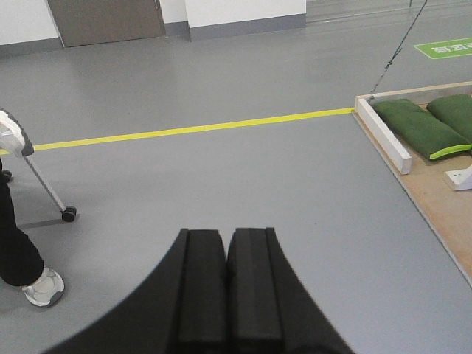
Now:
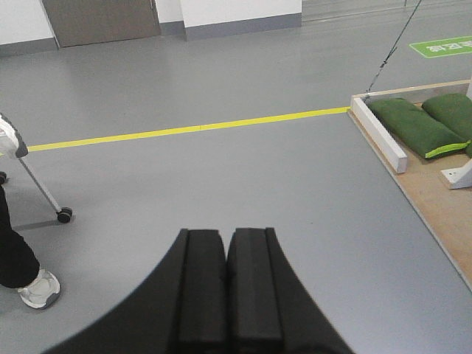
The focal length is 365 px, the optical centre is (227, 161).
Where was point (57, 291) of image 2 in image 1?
[61, 290]
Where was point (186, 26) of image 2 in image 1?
[190, 26]
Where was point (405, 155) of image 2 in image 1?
[409, 157]
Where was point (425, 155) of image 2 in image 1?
[429, 157]
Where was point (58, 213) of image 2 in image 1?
[63, 212]
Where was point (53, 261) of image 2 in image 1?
[57, 259]
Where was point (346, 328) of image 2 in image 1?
[349, 329]
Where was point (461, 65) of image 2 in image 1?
[466, 66]
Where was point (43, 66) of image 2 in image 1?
[48, 65]
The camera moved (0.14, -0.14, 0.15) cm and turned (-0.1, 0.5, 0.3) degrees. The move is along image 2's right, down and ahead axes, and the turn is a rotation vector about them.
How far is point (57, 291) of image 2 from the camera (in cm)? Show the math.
Match in image 1: (61, 290)
Lens distortion: small
With the camera's turn undone = (61, 290) rotated by (0.1, -0.5, -0.3) degrees = (58, 291)
Disparity in x = 58 - 57 = 1 px, too small to triangulate
Depth ≈ 117.0 cm
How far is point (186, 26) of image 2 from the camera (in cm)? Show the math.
Match in image 1: (190, 26)
Lens distortion: small
With the camera's turn undone = (190, 26) rotated by (0.1, -0.5, -0.3) degrees = (186, 25)
Disparity in y = 25 - 26 = -1 px, too small to triangulate
Depth ≈ 305.4 cm
